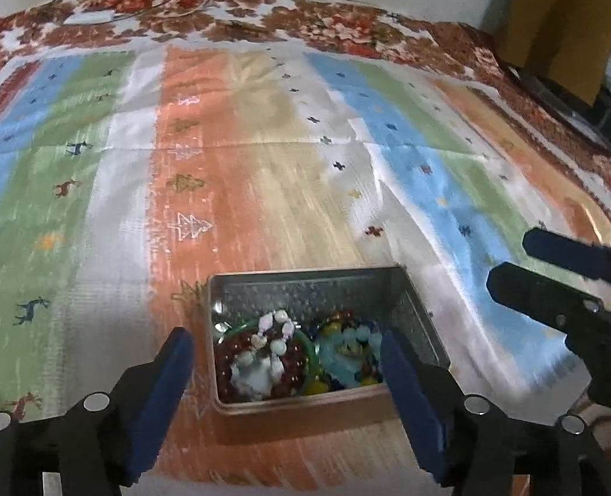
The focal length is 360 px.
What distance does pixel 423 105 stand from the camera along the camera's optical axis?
694 mm

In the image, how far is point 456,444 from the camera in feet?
0.21

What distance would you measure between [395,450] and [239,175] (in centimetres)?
32.1

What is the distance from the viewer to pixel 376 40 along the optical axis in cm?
92.7

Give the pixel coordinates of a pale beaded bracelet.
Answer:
(272, 333)

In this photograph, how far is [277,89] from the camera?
1.904 ft

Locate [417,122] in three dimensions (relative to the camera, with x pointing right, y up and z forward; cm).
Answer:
(21.1, 23.3, 61.6)

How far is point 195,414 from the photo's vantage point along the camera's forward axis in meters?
0.21

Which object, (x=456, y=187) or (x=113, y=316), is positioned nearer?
(x=113, y=316)

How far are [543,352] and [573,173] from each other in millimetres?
623

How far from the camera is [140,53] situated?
0.60 m

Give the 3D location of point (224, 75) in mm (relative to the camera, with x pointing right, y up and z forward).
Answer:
(-145, 316, 586)

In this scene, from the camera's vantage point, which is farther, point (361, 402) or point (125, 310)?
point (125, 310)

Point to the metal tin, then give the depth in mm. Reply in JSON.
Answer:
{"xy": [309, 287], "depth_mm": 249}

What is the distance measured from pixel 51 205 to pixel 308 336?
0.29 m

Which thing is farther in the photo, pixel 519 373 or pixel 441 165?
pixel 441 165

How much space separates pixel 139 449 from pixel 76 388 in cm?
18.7

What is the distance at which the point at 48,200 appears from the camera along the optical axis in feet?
1.01

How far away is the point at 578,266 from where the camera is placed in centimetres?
16.1
